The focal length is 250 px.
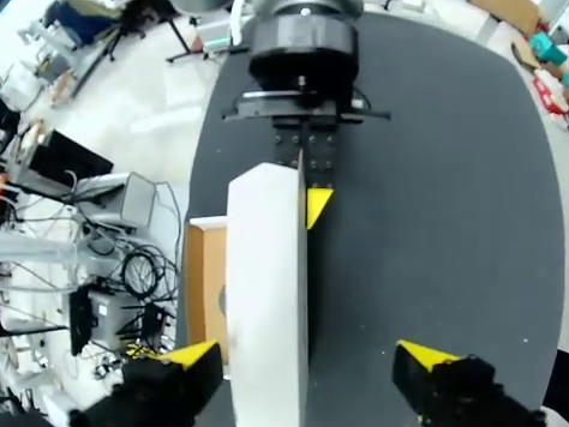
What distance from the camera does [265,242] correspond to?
0.139m

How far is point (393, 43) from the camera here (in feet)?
1.291

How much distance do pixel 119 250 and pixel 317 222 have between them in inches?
43.93

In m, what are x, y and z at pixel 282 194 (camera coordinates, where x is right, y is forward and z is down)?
(-0.001, 0.147, -0.011)

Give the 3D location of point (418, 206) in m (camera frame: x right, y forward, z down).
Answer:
(0.182, 0.311, -0.014)

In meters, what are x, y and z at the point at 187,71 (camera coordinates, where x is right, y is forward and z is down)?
(-0.687, 1.476, -1.018)

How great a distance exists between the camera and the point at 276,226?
0.142m

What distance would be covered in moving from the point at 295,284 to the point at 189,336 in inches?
8.79

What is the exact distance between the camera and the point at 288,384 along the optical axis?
121 mm

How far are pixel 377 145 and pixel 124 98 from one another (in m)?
2.035

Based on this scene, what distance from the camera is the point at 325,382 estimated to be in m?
0.270

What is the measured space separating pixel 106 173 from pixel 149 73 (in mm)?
877

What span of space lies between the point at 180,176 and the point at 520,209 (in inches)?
53.14

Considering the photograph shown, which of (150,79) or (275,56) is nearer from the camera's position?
(275,56)

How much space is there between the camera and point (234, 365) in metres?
0.122

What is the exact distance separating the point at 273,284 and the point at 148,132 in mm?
1617

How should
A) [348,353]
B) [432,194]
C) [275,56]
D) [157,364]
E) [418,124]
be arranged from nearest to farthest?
[157,364]
[275,56]
[348,353]
[432,194]
[418,124]

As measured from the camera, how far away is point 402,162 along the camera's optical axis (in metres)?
0.329

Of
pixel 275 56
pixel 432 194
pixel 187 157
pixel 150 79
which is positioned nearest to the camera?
pixel 275 56

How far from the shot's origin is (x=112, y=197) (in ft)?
3.014

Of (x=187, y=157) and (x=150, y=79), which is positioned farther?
(x=150, y=79)

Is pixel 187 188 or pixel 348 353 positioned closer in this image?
pixel 348 353

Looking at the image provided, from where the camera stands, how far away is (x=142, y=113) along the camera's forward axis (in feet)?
4.735
